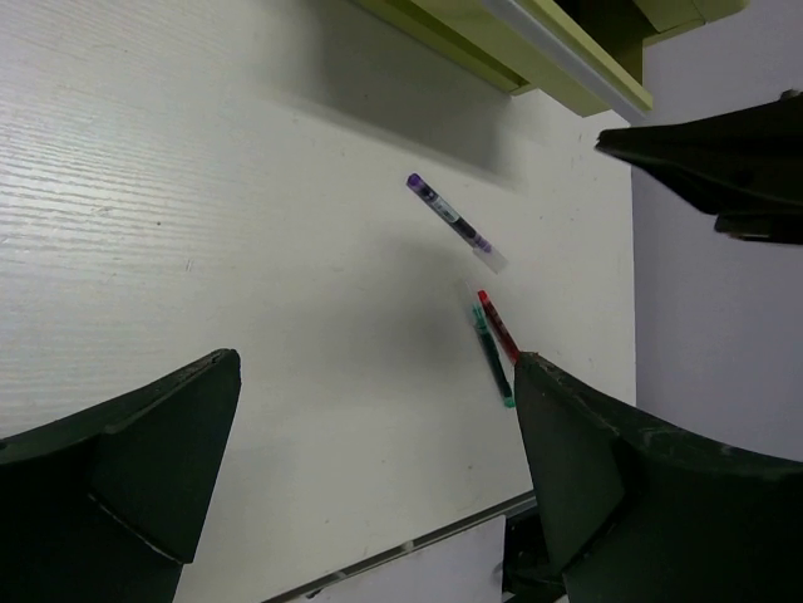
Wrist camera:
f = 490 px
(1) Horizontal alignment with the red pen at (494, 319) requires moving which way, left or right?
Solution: right
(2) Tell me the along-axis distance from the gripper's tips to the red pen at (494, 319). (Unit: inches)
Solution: 8.0 in
